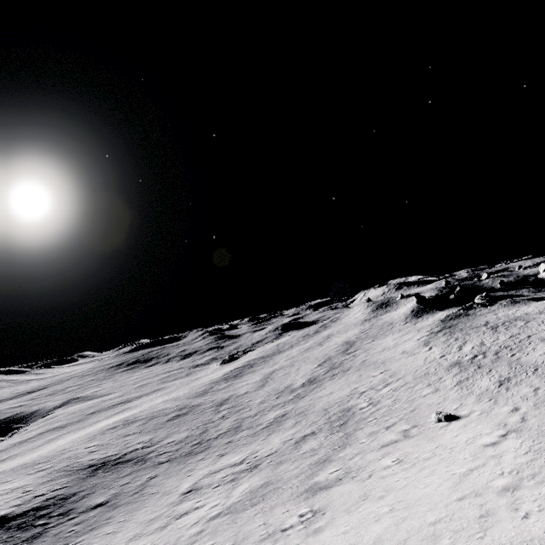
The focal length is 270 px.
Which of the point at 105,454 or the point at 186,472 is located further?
the point at 105,454

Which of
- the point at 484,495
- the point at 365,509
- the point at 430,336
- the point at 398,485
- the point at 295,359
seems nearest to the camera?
the point at 484,495

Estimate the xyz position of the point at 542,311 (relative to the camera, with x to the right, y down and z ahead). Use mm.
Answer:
(38419, 5523, 38844)

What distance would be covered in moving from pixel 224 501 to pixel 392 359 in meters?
30.1

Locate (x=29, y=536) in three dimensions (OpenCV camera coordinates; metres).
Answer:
(-18.12, 19.65, 20.31)

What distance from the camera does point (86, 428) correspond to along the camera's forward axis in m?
60.0

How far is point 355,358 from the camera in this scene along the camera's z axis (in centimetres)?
4850

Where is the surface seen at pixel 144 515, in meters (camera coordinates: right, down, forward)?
(-9.37, 17.77, 19.92)

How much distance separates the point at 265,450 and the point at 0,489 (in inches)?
1150

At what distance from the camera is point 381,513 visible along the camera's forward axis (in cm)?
1178

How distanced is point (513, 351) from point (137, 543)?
34758mm

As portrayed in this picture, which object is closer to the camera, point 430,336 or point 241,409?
point 241,409

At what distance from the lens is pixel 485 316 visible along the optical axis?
157 ft

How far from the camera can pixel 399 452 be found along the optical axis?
17.2 meters

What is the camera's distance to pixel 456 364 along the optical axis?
97.5 ft

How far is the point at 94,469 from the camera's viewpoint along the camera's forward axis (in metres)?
30.0

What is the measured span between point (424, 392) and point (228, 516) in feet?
65.5

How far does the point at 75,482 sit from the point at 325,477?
2678cm

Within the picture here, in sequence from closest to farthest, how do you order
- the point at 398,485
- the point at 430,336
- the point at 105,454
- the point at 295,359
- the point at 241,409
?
the point at 398,485, the point at 105,454, the point at 241,409, the point at 430,336, the point at 295,359

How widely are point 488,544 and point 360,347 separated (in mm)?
49170

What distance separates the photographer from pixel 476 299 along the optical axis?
58406 mm

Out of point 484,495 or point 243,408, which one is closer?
point 484,495

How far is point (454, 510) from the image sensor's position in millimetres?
10430
